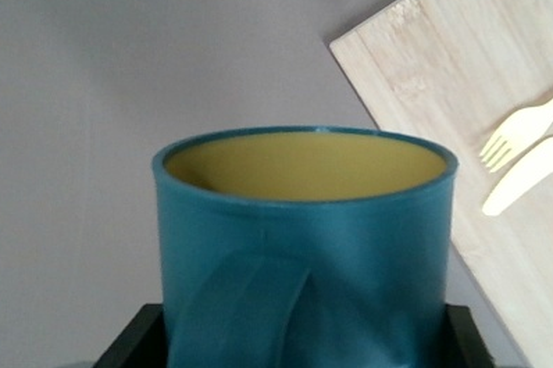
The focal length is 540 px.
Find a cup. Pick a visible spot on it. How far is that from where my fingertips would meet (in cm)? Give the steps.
Where the fingertips would meet: at (305, 344), depth ≈ 16.4 cm
Cup: at (303, 288), depth ≈ 10.6 cm
Ahead = object depth - fingertip depth = 10.6 - 16.4 = -5.8 cm
Right of the fingertips ≈ 0.3 cm
Down from the fingertips ≈ -3.3 cm
Total distance = √(ahead² + right² + down²) = √((-5.8)² + 0.3² + (-3.3)²) = 6.7 cm
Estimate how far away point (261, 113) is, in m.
0.377
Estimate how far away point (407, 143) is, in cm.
16.1
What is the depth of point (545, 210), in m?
0.392
